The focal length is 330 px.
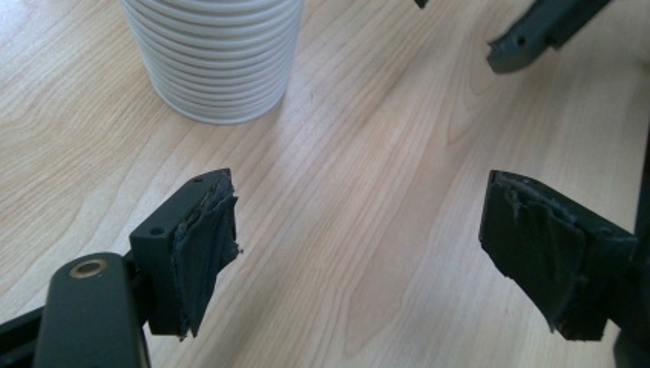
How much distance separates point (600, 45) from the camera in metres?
0.264

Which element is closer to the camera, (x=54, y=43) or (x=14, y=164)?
(x=14, y=164)

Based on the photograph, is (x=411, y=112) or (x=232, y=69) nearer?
(x=232, y=69)

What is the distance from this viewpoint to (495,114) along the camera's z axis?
21.3cm

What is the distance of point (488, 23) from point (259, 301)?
24.5 centimetres

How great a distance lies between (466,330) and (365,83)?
0.467 ft

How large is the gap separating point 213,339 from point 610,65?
33.5 cm

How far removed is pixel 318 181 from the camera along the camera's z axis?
168 millimetres

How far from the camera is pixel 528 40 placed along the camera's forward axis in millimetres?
128

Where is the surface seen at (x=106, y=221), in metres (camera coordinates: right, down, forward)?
(-0.093, 0.016, 0.140)

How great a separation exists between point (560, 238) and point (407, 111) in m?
0.140

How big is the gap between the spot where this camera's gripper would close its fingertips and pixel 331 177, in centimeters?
5.9

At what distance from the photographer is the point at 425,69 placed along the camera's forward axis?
212 mm

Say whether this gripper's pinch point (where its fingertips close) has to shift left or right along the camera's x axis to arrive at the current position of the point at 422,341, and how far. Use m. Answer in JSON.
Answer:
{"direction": "right", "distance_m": 0.035}

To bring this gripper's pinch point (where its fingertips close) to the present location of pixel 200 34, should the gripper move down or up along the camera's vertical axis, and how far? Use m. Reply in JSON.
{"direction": "up", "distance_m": 0.059}

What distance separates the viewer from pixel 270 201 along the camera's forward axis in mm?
159

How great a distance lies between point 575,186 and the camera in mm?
206

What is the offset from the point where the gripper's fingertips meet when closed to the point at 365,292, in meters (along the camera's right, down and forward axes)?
(0.009, 0.042, 0.041)

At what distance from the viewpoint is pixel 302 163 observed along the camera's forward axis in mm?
170

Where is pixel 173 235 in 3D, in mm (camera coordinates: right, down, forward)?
(-29, 10, 63)

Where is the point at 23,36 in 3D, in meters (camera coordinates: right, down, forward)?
(-0.147, -0.072, 0.161)

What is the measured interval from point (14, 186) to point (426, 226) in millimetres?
187

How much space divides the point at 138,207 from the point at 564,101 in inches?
10.76

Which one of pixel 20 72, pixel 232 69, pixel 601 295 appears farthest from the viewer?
pixel 20 72

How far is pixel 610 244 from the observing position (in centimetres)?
6.1

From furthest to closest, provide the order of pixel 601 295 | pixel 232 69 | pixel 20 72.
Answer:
pixel 20 72 > pixel 232 69 > pixel 601 295
